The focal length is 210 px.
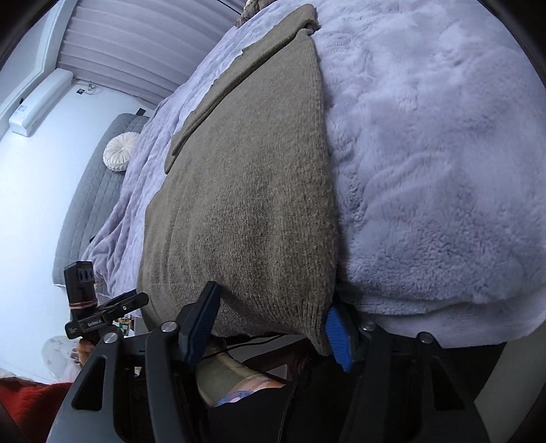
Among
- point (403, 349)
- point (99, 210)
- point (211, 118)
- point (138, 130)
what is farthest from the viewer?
point (138, 130)

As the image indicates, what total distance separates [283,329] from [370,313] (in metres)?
0.052

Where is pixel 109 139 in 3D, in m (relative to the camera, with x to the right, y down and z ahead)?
(-1.375, -0.812, 1.302)

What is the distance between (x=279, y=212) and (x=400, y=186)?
0.171ft

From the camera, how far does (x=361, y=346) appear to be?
0.064m

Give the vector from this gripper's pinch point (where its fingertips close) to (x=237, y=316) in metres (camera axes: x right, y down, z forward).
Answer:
(-0.021, 0.020, 0.002)

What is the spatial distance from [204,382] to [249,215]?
1.070 ft

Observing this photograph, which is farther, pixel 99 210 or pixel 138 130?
pixel 138 130

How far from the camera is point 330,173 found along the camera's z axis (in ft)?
0.260

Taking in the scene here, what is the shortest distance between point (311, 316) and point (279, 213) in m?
0.051

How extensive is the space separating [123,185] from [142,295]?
4.079 feet

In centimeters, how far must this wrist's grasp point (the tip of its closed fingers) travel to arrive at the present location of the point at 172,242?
10.7

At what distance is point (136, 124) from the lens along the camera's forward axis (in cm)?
148.0

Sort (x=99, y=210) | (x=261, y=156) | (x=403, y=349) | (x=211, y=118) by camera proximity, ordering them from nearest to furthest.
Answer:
(x=403, y=349) < (x=261, y=156) < (x=211, y=118) < (x=99, y=210)

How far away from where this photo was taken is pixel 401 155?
0.197ft

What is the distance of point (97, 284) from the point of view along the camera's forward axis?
0.837 m

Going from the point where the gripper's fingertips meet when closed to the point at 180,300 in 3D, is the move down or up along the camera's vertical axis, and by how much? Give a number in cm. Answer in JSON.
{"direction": "down", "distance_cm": 2.5}

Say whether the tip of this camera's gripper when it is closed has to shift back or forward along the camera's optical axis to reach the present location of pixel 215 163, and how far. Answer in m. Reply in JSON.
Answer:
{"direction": "forward", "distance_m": 0.034}

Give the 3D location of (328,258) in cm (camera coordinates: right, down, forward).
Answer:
(2.4, 1.0, 8.0)

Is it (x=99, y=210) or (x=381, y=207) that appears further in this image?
(x=99, y=210)

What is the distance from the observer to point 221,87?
0.284 m

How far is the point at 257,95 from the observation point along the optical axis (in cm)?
15.9

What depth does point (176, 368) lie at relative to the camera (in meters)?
0.060

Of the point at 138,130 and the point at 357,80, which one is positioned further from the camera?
the point at 138,130

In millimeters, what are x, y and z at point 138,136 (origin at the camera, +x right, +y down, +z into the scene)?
(-1029, -766, 1312)

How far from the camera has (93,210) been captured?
1.104 meters

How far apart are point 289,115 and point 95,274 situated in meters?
1.145
